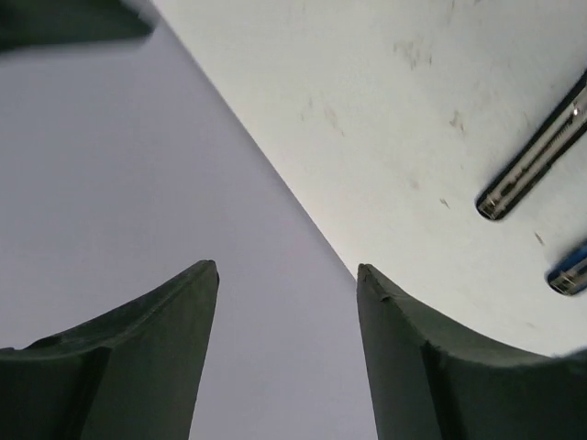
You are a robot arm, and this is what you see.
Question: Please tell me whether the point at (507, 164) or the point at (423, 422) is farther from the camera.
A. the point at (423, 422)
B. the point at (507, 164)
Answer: B

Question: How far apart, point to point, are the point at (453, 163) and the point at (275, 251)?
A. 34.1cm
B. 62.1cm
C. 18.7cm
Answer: A

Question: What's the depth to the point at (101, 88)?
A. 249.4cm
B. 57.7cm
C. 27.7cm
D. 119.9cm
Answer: B

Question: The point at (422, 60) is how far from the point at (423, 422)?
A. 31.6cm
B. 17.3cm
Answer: A

